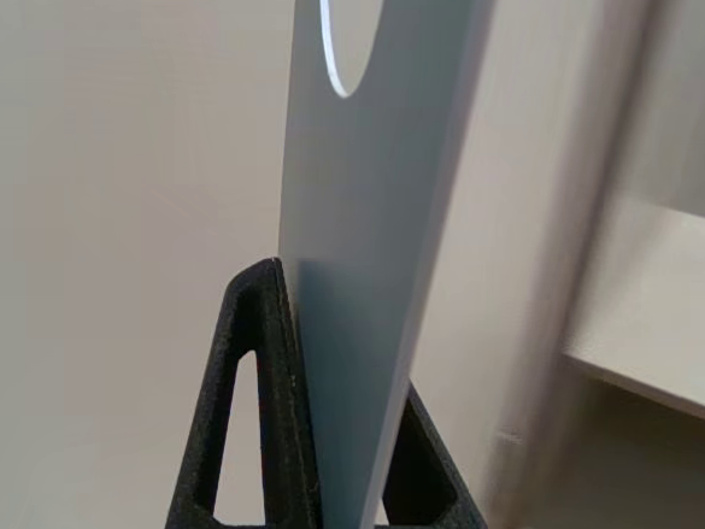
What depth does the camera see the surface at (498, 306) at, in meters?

About 0.708 meters.

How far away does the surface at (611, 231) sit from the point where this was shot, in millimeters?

861 millimeters.

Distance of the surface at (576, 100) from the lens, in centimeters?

71.3 centimeters or so.

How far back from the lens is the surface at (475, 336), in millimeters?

Maybe 675 millimeters.

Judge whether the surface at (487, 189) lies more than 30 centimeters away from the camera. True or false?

true

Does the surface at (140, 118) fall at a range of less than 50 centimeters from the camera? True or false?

true

